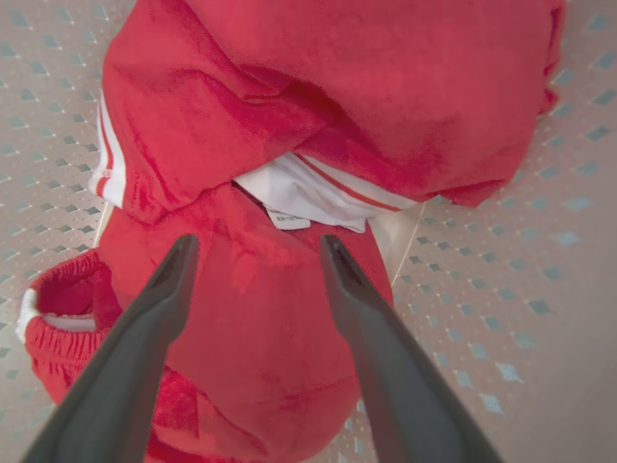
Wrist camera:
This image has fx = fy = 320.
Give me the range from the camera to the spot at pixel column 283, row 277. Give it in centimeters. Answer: 14.5cm
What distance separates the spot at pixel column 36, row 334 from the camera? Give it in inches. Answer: 5.1in
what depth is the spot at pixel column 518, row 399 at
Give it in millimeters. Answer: 106mm
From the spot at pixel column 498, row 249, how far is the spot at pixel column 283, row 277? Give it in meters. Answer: 0.088m
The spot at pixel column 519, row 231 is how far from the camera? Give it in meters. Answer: 0.126m
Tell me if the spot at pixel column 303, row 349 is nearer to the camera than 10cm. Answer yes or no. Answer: no
